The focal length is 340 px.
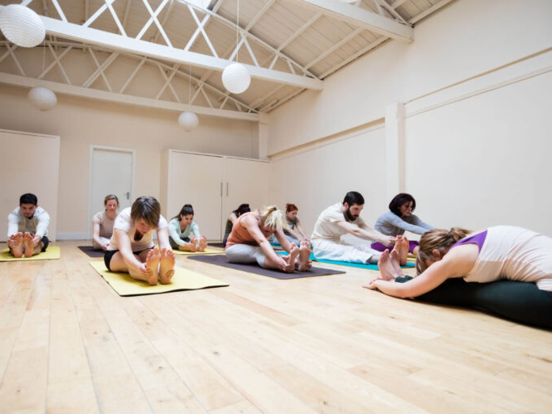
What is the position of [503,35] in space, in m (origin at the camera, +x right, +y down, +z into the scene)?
(2.63, -1.97, 3.88)

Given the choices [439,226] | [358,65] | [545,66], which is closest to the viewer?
[545,66]

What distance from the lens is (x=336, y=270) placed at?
3.31m

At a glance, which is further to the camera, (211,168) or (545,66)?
(211,168)

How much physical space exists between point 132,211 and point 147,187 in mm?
6390

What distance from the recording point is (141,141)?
8.25 metres

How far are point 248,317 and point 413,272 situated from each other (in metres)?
2.09

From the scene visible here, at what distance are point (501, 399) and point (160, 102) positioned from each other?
8.27 meters

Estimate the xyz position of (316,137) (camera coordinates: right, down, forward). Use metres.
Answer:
(0.86, -1.47, 7.17)

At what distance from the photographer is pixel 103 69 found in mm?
7513

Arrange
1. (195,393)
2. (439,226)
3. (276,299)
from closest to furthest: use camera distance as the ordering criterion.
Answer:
(195,393), (276,299), (439,226)

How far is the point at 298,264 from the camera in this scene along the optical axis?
10.1ft

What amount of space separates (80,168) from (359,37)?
6372 millimetres

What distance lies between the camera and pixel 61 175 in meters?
7.40

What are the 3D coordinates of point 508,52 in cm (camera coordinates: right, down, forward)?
(266, -176, 383)

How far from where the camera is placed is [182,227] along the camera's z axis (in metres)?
4.94

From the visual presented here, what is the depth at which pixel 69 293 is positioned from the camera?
6.88ft

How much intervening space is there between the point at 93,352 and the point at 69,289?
128 cm

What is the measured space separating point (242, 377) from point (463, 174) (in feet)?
14.1

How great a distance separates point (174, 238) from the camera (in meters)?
4.79

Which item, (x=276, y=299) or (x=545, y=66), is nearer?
(x=276, y=299)

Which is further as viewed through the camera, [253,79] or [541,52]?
[253,79]

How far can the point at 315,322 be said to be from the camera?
1.58 meters
